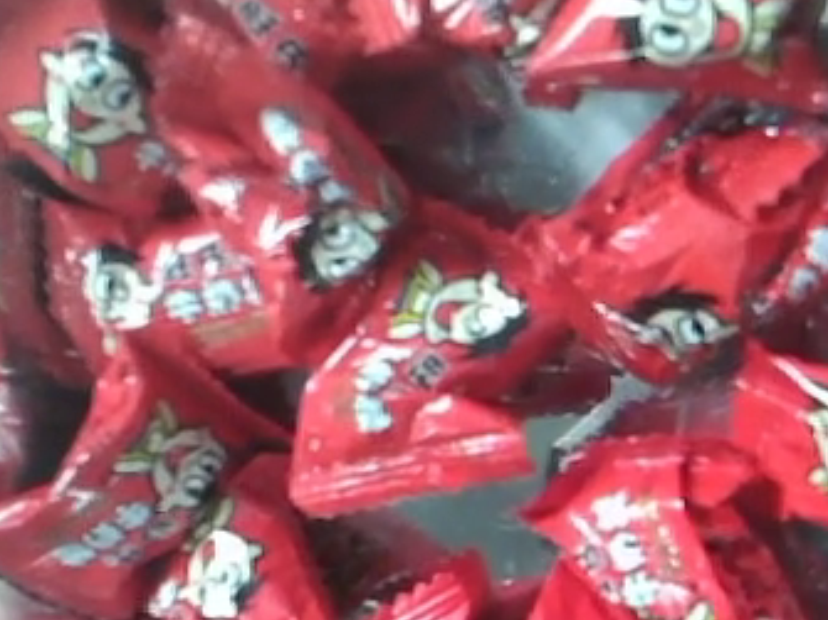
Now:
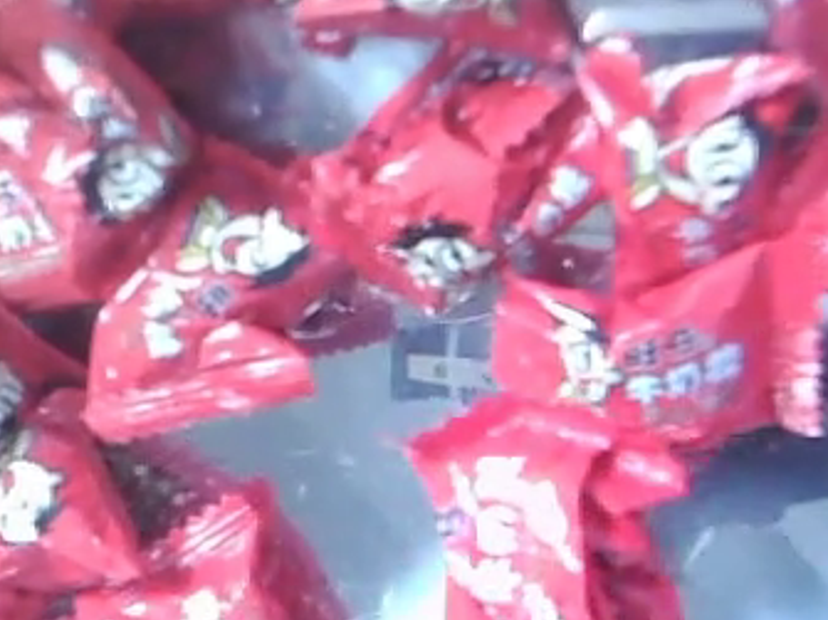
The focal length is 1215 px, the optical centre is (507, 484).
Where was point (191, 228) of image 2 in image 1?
[404, 293]
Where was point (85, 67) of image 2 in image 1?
[303, 130]
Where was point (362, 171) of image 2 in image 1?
[594, 235]
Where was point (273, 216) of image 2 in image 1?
[490, 280]
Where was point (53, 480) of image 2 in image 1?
[253, 552]
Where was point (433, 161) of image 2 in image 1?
[675, 224]
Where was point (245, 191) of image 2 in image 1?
[462, 254]
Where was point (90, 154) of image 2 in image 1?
[304, 219]
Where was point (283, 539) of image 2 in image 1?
out of view
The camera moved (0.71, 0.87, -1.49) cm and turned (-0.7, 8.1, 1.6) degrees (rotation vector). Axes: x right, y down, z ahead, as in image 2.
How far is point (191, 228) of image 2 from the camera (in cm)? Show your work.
Match in image 1: (404, 293)
Lens distortion: small
Corrected for the turn = (404, 293) rotated by (0.7, -8.1, -1.6) degrees = (222, 279)
Disparity in y = 279 - 228 = 51 px
Pixels from centre = 279 - 484 = -205 px
Depth = (focal length * move down - pixels from centre * move ahead) / disparity = (1215 * 0.87 - (-205) * (-1.49)) / 51 = (1057.05 - 305.45) / 51 = 751.6 / 51 = 14.7 cm
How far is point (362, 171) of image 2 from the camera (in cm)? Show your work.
Match in image 1: (594, 235)
Lens distortion: small
Corrected for the turn = (594, 235) rotated by (0.7, -8.1, -1.6) degrees = (415, 219)
Disparity in x = 415 - 362 = 53 px
Pixels from centre = 415 - 507 = -92 px
Depth = (focal length * move right - pixels from centre * move ahead) / disparity = (1215 * 0.71 - (-92) * (-1.49)) / 53 = (862.65 - 137.08) / 53 = 725.57 / 53 = 13.7 cm
